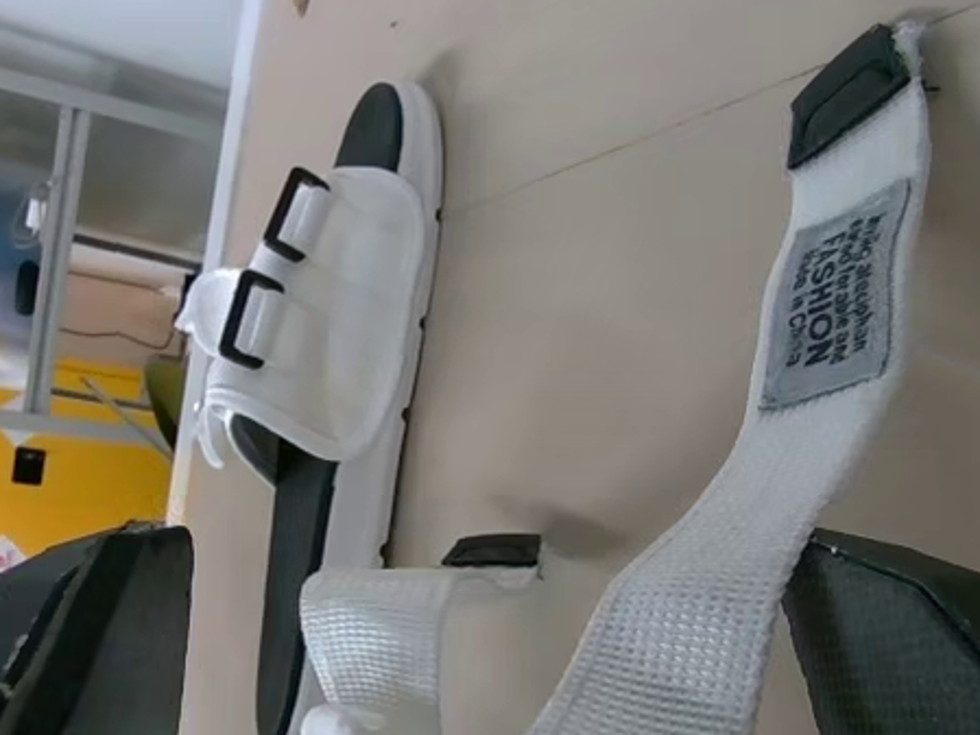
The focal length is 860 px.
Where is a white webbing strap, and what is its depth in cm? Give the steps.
Pixel: (304, 330)
Edge pixels: (275, 433), (319, 182)
Size in the image = √((319 − 275)² + (433 − 182)²) = 255 px
Physical size ≈ 9.2 cm
Depth = focal length × physical size ÷ size in the image = 860 × 9.2 ÷ 255 = 31.0 cm
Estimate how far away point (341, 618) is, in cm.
14.1
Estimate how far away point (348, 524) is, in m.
0.31
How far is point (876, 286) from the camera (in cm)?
11.4
